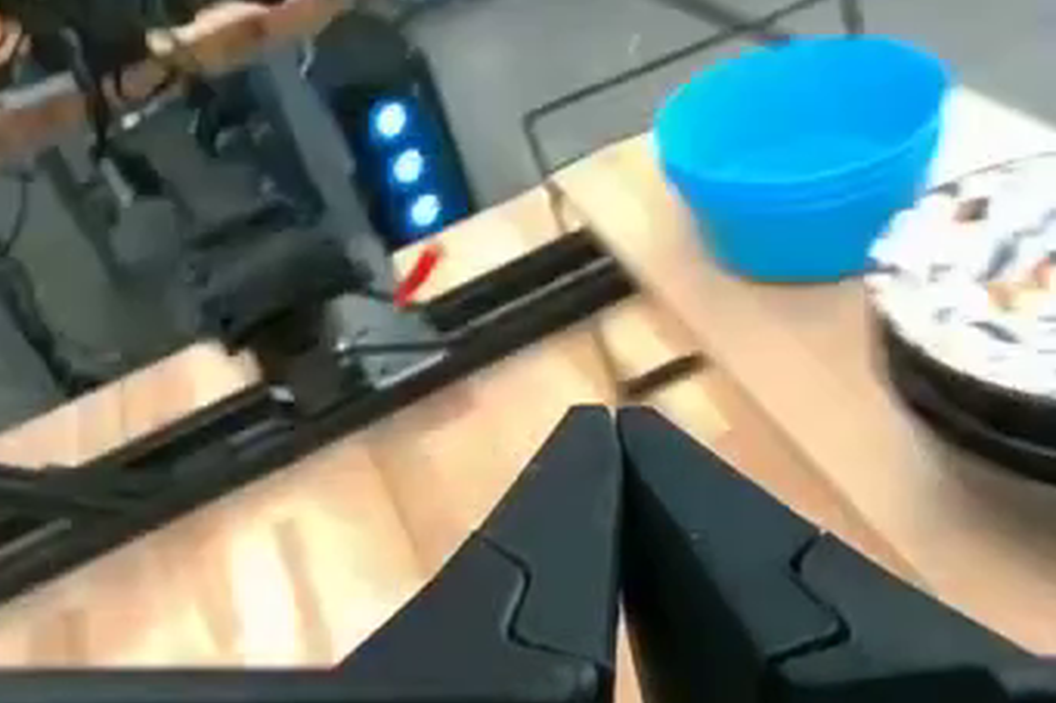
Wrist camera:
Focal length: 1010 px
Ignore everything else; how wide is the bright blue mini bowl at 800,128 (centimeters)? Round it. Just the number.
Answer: 10
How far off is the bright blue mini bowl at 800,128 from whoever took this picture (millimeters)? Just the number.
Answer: 460
